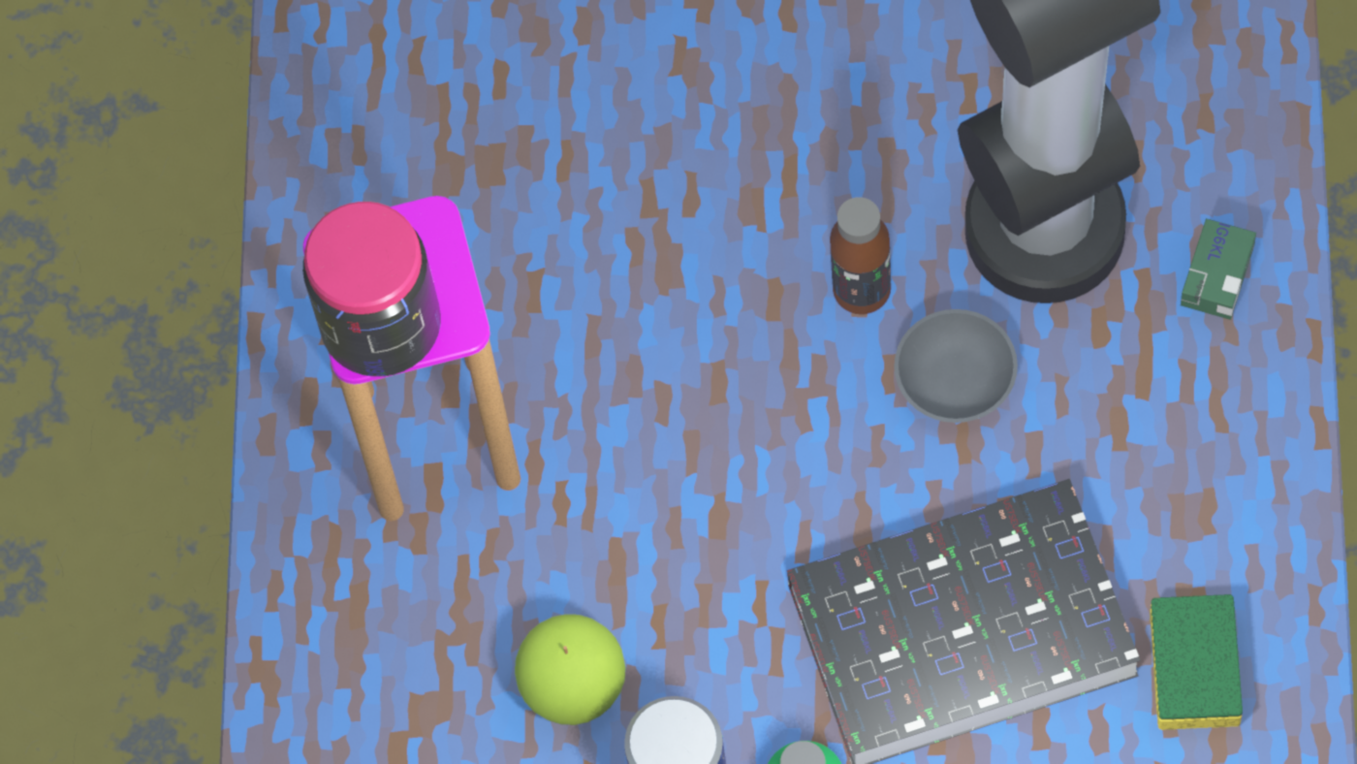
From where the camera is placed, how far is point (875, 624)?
3324mm

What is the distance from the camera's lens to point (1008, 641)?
130.49 inches

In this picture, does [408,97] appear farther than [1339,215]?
No

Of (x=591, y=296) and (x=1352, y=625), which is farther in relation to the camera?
(x=1352, y=625)

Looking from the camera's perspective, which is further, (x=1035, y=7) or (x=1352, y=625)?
(x=1352, y=625)

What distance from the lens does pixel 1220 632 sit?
10.873 ft

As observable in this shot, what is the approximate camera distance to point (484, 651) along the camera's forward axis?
11.050 ft

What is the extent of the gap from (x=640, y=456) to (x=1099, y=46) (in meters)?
0.518

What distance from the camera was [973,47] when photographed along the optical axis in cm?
353.0

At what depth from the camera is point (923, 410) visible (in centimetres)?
339.4

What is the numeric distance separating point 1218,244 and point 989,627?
0.338 metres

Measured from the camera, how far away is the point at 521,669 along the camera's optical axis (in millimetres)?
3302

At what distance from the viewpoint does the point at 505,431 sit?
3.320 metres

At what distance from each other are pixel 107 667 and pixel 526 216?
33.83 inches

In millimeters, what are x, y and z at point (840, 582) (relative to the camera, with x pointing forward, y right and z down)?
(3338, 113, 140)

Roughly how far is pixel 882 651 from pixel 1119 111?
0.408 meters

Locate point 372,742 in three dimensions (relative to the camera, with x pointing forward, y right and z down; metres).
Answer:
(3.346, -0.214, 0.252)
